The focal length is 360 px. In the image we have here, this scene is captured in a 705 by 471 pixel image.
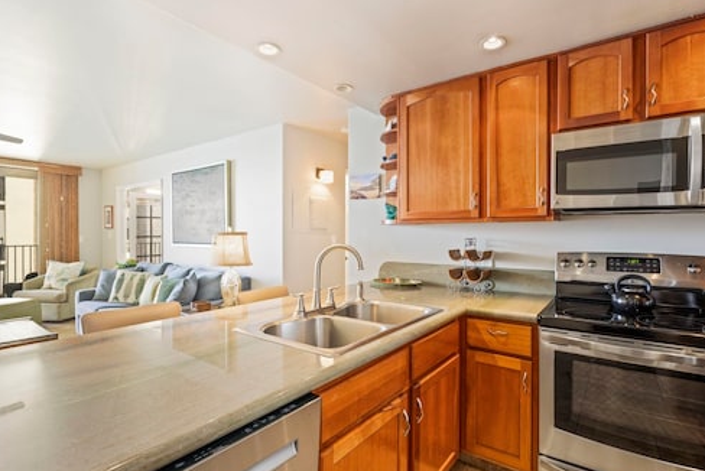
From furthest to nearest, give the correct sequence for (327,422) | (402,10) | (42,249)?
1. (42,249)
2. (402,10)
3. (327,422)

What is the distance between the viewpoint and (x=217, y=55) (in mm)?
2548

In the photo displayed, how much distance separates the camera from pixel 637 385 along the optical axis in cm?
138

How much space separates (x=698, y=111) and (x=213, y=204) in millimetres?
4767

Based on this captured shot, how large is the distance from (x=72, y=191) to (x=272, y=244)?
487 centimetres

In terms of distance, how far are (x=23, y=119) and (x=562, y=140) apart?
510cm

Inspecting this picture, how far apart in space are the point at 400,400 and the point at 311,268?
3198mm

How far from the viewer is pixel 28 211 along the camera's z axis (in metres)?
6.56

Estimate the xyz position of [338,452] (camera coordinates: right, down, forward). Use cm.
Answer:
(-3, 65, 110)

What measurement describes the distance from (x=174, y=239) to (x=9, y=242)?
10.3 ft

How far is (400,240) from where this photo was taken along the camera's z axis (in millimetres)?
2831

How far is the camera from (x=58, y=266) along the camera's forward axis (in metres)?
6.00

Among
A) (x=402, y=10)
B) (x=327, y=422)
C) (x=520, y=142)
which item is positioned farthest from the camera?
(x=520, y=142)

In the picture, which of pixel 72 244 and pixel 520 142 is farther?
pixel 72 244

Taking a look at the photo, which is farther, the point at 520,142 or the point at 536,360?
the point at 520,142

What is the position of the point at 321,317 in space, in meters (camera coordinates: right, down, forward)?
(-0.13, 0.37, 1.69)

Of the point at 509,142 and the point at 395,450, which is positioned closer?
the point at 395,450

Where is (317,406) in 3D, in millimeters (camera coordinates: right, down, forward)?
(-90, 466, 1002)

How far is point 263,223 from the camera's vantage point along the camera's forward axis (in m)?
4.39

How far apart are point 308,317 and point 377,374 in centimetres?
49

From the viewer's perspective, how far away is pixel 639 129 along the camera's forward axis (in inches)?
64.2

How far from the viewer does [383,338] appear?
1318 millimetres

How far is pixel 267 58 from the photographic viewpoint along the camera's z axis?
2.07m
